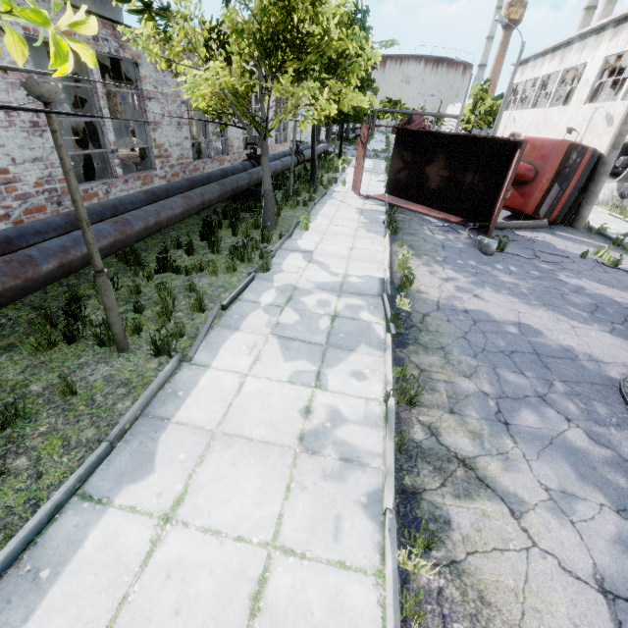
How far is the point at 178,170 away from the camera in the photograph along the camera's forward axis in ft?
41.6

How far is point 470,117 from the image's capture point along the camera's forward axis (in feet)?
173

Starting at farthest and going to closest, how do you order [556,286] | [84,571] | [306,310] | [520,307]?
1. [556,286]
2. [520,307]
3. [306,310]
4. [84,571]

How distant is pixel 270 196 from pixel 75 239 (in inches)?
230

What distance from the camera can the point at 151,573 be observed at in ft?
8.43

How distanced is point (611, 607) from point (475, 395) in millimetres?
2338

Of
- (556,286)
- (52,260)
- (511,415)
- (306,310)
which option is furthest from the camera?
(556,286)

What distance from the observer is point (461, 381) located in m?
4.84

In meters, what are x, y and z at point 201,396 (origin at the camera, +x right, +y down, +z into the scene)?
(-1.49, 1.10, 4.18)

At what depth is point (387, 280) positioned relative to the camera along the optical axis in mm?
7379

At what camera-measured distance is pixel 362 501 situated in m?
3.19

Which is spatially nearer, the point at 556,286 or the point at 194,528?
the point at 194,528

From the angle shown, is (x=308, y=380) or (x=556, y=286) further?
(x=556, y=286)

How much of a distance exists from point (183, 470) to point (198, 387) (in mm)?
1209

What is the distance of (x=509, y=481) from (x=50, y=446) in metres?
5.08

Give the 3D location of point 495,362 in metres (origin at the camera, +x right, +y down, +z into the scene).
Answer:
(3.05, 0.82, 5.29)

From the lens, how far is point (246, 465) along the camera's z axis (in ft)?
11.2

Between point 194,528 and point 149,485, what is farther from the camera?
point 149,485

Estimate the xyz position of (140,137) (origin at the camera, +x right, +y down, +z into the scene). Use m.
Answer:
(-14.00, -14.24, 25.39)

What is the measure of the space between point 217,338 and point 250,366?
0.93 meters

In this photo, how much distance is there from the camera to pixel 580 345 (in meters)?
5.93

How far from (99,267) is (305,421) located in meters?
3.31

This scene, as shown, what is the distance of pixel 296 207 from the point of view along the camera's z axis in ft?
42.7
